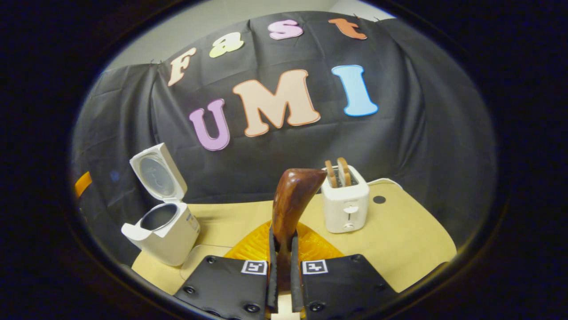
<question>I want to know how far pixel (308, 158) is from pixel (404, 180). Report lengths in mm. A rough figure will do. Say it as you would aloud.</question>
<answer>six hundred millimetres</answer>
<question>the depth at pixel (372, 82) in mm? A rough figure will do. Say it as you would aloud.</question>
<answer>five hundred six millimetres</answer>
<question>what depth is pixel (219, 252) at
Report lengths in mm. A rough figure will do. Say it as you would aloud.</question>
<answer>three hundred fifty-four millimetres</answer>
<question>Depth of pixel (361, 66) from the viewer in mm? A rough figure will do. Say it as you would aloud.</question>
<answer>four hundred eighty-nine millimetres</answer>
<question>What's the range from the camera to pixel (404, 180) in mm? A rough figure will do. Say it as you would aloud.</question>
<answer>six hundred millimetres</answer>
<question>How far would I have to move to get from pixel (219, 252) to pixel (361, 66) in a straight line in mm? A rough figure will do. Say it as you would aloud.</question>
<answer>one thousand one hundred eighteen millimetres</answer>
